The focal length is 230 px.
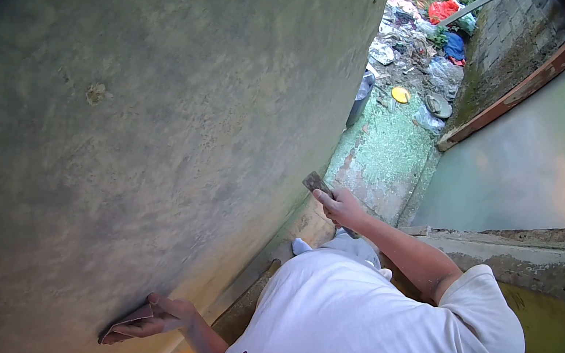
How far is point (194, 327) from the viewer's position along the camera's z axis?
28.2cm

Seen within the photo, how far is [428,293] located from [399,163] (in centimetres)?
130.5

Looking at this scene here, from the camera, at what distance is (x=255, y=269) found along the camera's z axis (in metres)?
1.418

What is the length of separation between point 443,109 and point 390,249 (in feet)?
5.393

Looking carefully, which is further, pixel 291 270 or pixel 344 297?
pixel 291 270

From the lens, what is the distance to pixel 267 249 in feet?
4.556

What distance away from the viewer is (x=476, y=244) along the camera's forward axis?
507mm

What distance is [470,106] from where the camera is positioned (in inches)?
40.17

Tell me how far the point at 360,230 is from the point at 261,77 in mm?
363

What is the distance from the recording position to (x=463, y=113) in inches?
43.62

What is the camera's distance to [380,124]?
1.522 m

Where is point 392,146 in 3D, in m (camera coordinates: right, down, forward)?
(0.789, -0.228, 1.472)

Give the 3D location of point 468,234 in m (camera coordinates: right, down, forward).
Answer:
(0.681, 0.188, 0.583)

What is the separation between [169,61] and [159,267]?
0.729ft

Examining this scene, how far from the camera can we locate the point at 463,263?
51.2cm

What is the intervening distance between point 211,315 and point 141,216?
164.5cm

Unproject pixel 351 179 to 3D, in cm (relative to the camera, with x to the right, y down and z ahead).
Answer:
(45.8, 1.6, 144.8)

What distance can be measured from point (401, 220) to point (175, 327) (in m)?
1.465

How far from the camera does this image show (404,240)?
1.199 feet
